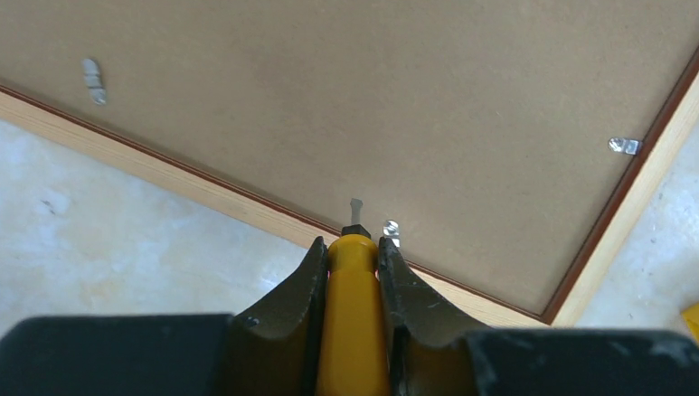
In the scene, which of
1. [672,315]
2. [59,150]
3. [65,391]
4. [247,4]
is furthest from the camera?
[672,315]

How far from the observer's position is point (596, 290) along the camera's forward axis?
0.25m

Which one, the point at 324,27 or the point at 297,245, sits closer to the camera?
the point at 324,27

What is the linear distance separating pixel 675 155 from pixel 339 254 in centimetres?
22.6

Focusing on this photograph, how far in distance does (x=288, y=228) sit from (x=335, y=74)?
0.302ft

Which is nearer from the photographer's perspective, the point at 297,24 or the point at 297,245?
the point at 297,24

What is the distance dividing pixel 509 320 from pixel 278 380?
0.22 metres

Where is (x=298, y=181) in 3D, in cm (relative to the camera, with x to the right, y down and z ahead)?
(-2.9, -1.0, 22.7)

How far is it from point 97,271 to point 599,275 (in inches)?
12.19

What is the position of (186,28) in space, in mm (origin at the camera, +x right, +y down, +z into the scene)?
(-88, -92, 212)

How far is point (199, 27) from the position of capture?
0.21 m

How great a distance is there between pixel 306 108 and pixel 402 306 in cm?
15.7

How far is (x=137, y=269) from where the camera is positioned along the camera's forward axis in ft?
0.80

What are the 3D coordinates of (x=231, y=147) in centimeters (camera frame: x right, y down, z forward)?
(-6.7, -2.9, 22.3)

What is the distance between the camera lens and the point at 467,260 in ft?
0.78

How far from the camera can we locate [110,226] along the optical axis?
0.785 ft

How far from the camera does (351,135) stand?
222mm

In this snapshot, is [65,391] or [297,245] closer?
[65,391]

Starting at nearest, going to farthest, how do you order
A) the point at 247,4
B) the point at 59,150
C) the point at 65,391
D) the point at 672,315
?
the point at 65,391
the point at 247,4
the point at 59,150
the point at 672,315

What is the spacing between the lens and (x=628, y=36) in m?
0.21

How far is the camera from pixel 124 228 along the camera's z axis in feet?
0.79

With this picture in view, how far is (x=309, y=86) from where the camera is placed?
0.22 metres

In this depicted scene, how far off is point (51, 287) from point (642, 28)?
38.4cm
